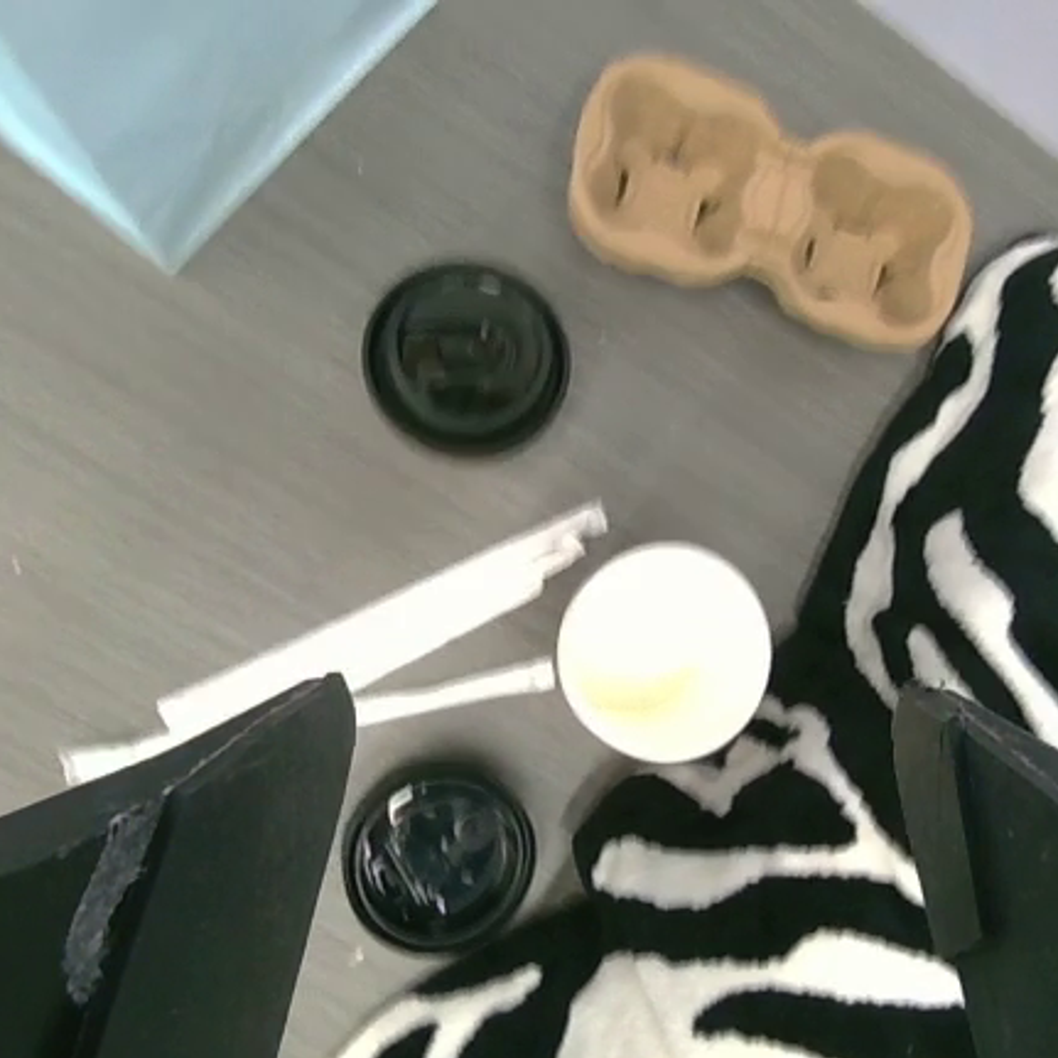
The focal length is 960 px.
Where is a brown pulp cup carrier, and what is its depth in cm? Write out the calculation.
Pixel: (693, 190)
Edge pixels: (576, 139), (964, 264)
Apparent span = √((964 - 576)² + (264 - 139)²) = 408 px
Actual span ≈ 21.4 cm
Distance = focal length · actual span / apparent span = 960 · 21.4 / 408 = 50.4 cm
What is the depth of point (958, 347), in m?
0.535
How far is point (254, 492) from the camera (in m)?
0.483
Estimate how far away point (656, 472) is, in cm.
52.6
